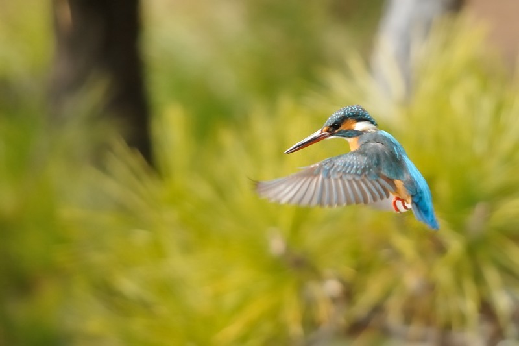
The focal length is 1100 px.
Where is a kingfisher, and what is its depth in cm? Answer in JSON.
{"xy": [356, 172], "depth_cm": 80.4}
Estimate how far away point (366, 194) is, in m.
0.82
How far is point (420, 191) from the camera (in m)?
0.83
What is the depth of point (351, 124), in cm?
81.4
